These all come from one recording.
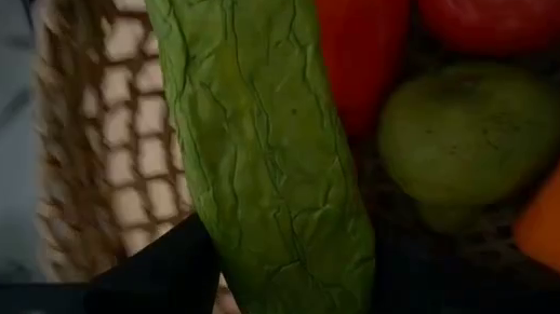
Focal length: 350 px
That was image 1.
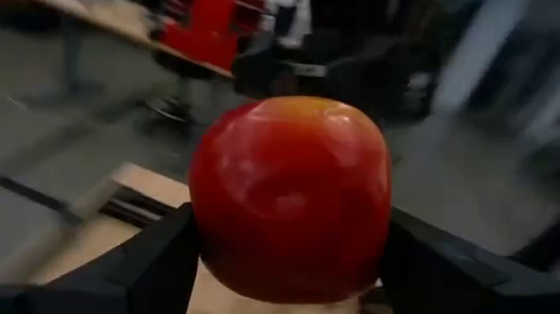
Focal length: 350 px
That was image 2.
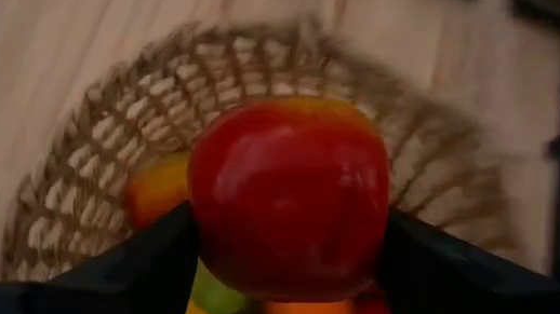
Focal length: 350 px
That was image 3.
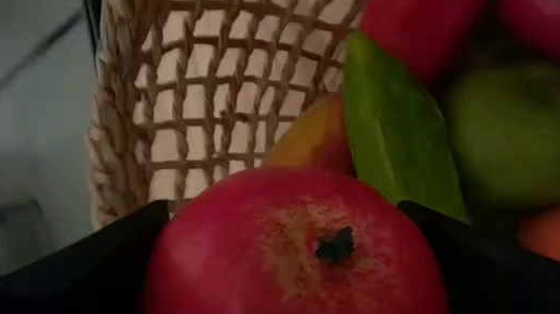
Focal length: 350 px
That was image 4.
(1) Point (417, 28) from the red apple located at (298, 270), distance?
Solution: around 14.9 centimeters
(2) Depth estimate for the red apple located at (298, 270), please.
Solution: around 6.8 centimeters
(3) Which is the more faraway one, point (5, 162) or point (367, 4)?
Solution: point (5, 162)
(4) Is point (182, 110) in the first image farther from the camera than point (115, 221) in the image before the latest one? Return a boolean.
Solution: false
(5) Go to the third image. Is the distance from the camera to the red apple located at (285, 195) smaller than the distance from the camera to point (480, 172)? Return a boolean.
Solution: true
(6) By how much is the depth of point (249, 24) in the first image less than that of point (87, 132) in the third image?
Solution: 10.6 centimeters
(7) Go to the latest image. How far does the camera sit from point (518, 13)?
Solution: around 16.2 centimeters
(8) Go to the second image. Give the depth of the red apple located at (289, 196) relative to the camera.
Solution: around 7.8 centimeters
